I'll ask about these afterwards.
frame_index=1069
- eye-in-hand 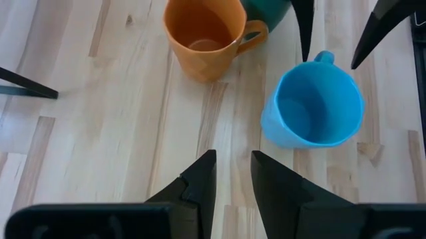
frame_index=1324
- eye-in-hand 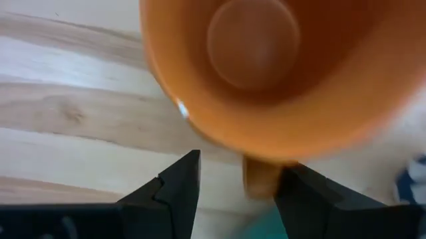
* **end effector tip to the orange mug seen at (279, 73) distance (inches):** 3.0
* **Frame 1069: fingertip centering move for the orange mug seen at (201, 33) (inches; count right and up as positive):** [-1.2, 2.7]
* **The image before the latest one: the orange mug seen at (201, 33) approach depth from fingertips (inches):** 9.1
